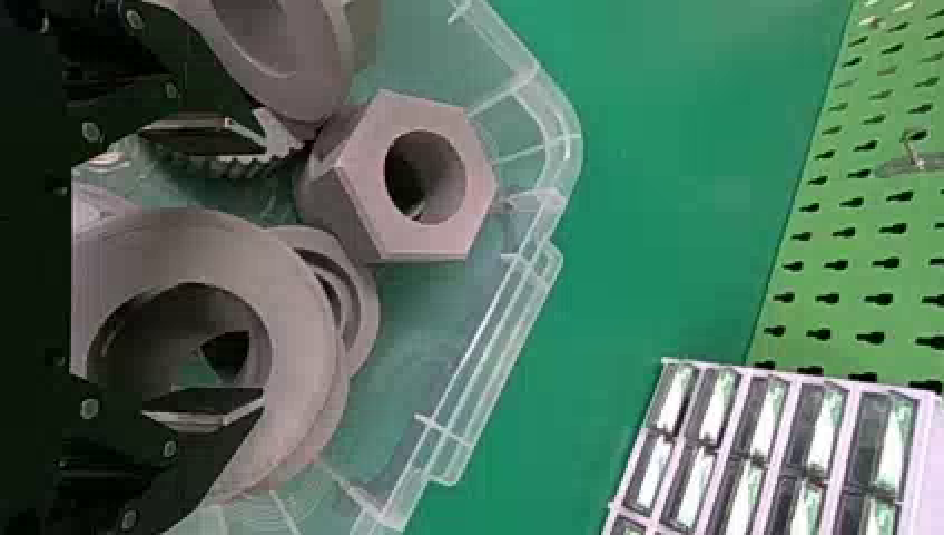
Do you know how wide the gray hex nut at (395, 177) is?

10.2 centimeters

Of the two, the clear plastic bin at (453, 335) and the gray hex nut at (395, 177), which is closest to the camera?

The nearer one is the clear plastic bin.

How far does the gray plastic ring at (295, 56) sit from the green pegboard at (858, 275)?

Around 65.6 centimeters.

